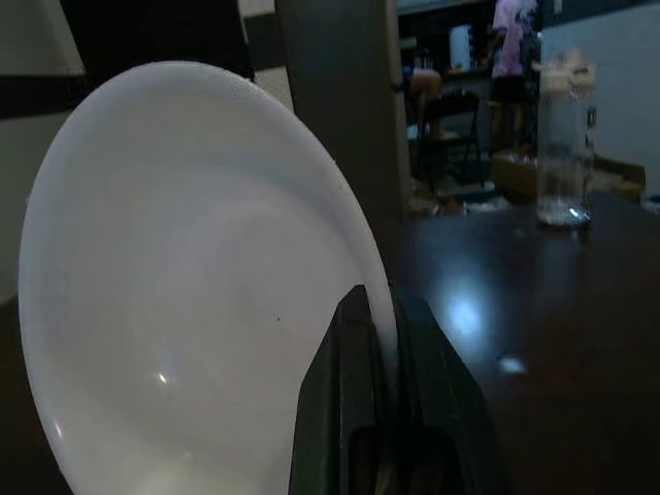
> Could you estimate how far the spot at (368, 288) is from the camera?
84 millimetres
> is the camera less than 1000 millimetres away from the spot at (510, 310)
Yes
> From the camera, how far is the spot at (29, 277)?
133 millimetres
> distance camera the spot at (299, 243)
124 millimetres
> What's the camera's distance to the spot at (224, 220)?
137 millimetres
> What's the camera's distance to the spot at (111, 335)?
147 millimetres
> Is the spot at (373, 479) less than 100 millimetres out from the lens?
Yes
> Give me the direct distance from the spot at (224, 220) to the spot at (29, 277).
65 millimetres
